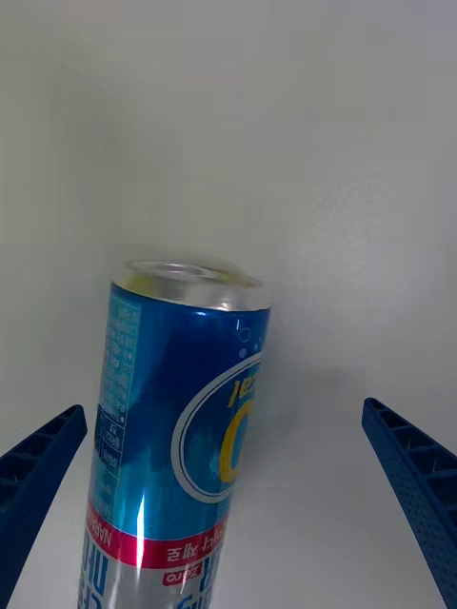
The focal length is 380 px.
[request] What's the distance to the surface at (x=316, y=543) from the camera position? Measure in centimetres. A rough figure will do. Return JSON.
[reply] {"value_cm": 16}
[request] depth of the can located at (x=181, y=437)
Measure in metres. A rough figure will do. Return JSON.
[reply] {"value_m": 0.11}
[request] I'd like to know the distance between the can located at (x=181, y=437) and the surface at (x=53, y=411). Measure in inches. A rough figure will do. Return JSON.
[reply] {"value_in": 3}
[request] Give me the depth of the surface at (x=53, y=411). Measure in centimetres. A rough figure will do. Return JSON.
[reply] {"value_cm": 16}
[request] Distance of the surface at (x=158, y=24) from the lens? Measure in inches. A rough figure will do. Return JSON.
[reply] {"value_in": 5}
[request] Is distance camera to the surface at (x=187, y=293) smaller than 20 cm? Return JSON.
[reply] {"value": true}
